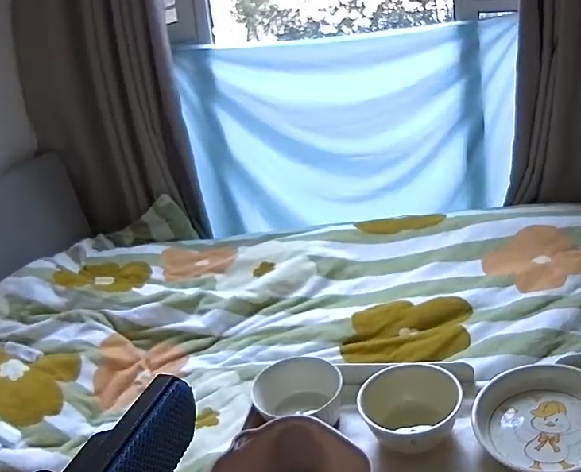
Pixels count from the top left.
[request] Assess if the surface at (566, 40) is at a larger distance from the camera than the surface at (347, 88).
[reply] no
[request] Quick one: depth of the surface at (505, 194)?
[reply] 1.58 metres
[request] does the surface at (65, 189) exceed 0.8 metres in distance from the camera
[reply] yes
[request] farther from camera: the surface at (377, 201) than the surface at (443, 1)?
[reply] yes
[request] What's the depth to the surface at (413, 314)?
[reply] 1.00 metres
